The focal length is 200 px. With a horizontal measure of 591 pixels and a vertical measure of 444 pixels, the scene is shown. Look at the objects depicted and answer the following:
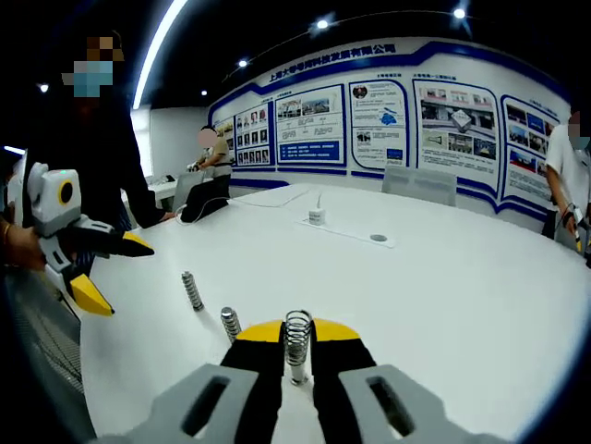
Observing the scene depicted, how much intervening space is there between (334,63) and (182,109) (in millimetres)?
3710

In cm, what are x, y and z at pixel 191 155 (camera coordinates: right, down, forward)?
(-259.9, -176.1, 395.1)

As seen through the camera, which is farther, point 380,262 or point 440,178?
point 440,178

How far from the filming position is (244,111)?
3060 mm

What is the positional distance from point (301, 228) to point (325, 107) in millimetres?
2246

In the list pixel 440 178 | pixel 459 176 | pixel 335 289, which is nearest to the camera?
pixel 335 289

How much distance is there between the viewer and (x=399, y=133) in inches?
65.76

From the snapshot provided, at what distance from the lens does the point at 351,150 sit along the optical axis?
211.8 centimetres

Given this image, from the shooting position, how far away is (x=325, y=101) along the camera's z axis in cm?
206.5

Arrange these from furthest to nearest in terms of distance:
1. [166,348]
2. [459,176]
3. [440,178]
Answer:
[459,176]
[440,178]
[166,348]

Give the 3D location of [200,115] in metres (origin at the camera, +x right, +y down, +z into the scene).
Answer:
(-2.458, -2.840, 3.806)

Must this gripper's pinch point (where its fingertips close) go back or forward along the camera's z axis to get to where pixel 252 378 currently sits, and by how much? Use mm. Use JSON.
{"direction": "back", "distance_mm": 76}

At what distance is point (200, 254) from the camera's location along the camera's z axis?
37.3 centimetres

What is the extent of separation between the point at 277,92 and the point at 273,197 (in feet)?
8.355

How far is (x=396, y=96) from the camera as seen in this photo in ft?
4.963

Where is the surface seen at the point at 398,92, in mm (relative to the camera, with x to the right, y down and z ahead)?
(1051, -1444, 1475)

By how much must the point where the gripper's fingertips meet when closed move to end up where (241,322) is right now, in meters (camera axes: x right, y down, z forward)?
(-0.074, 0.052, 0.084)

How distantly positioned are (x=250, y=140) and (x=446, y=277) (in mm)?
3574

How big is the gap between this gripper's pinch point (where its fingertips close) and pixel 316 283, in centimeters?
16.1

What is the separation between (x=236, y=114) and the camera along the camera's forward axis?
322.0cm

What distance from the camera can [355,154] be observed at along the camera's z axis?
211.0cm

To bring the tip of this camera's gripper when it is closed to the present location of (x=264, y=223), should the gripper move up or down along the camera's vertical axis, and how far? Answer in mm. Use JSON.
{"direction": "up", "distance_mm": 77}

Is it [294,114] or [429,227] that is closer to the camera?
[429,227]

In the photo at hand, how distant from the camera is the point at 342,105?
1958 mm

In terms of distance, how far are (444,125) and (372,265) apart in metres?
1.957

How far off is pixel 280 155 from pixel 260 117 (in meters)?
0.830

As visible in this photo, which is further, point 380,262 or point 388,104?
point 388,104
